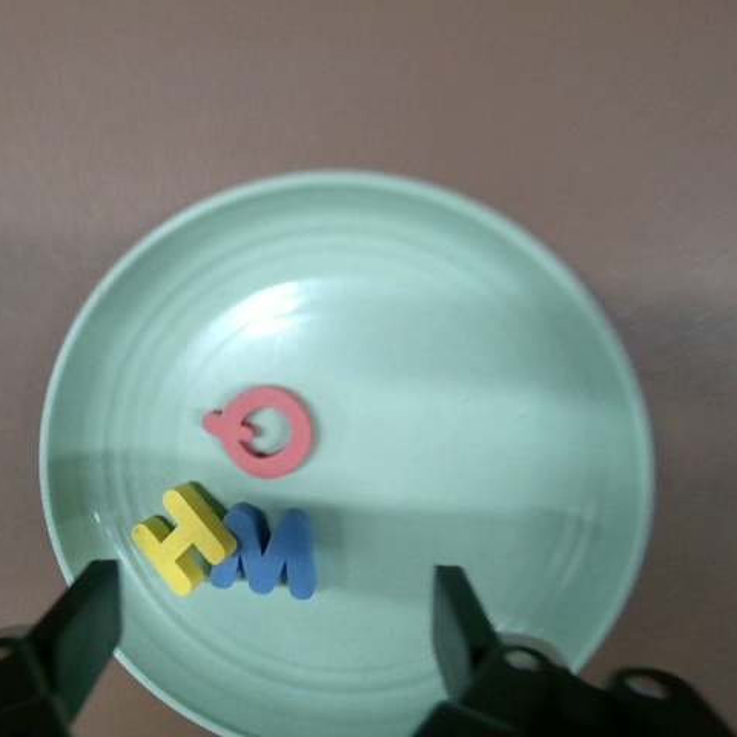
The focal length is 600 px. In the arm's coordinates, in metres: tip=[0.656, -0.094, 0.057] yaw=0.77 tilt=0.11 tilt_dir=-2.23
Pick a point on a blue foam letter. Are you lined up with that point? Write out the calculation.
Blue foam letter: at (287, 551)
Where the gripper would land: (301, 533)
Gap right in the image ≈ -0.005 m
Gap up in the image ≈ -0.006 m
Image right, in the arm's axes = (cos(yaw), sin(yaw)) = (cos(0.77), sin(0.77)) = (0.718, 0.696)
Image up, in the arm's axes = (-sin(yaw), cos(yaw)) = (-0.696, 0.718)
Move = gap right · image right + gap up · image up = -0.005 · (0.718, 0.696) + (-0.006) · (-0.696, 0.718) = (0.001, -0.008) m
Target = tip + move = (0.656, -0.094) + (0.001, -0.008) = (0.657, -0.102) m
Length of the move = √(0.001² + (-0.008)²) = 0.008 m
Lined up (within 0.02 m)? 0.008 < 0.02, so yes
